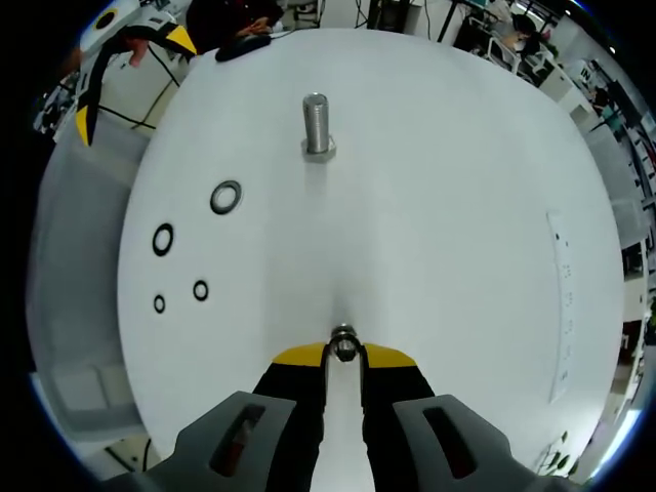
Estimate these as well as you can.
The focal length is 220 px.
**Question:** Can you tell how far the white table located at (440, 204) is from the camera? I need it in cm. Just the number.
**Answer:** 18.6

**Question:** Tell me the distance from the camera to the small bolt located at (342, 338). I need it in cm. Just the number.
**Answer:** 12.8

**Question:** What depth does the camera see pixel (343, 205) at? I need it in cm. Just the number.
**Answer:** 18.2

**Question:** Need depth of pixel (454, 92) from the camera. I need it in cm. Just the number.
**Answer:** 23.2

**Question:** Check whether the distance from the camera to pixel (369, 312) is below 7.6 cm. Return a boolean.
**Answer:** False

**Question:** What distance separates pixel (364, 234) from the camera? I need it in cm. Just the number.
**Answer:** 17.7

